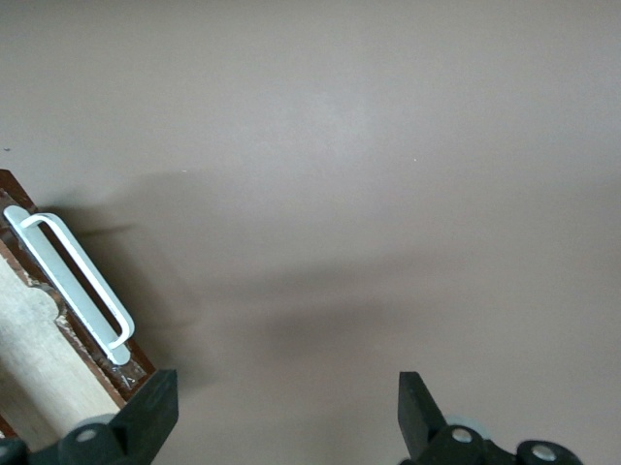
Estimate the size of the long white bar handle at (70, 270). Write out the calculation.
Real size ≈ 18.2 cm
Edges: (31, 215), (129, 353)
Size in pixels = √((129 - 31)² + (353 - 215)²) = 169 px
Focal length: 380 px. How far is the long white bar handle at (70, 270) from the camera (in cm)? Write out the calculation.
Distance from the camera = focal length × real size / size in pixels = 380 × 18.2 / 169 = 40.9 cm
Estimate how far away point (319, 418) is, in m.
0.610
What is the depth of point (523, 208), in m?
0.550
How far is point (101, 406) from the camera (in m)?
0.437
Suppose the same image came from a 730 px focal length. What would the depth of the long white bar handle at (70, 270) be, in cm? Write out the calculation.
Distance from the camera = focal length × real size / size in pixels = 730 × 18.2 / 169 = 78.6 cm
